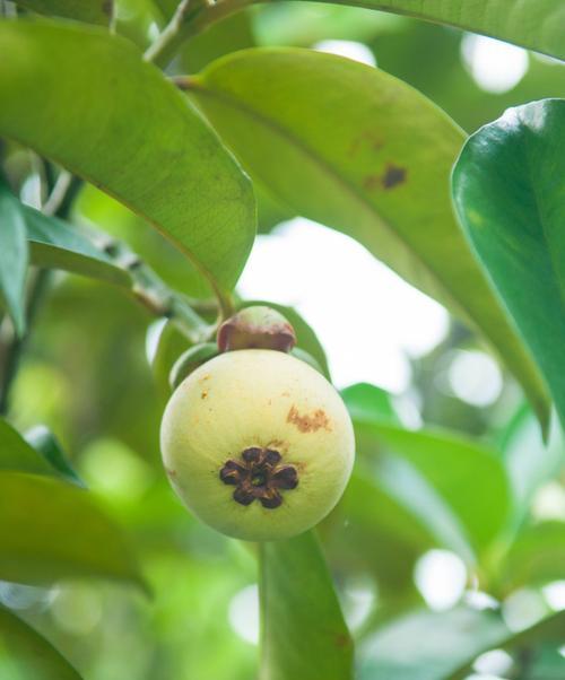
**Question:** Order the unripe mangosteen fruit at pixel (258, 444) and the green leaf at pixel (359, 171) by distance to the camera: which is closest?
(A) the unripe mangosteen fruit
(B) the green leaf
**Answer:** A

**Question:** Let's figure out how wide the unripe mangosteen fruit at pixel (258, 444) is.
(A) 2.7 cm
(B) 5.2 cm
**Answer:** B

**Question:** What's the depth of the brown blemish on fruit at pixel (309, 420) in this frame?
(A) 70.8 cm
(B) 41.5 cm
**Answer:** B

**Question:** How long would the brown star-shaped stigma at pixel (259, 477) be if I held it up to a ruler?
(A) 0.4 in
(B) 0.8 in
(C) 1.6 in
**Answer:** B

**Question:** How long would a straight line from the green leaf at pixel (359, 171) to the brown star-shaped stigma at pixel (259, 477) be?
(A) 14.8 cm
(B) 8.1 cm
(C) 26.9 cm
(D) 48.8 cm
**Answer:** A

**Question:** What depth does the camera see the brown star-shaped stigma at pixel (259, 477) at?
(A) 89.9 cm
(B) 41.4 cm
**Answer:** B

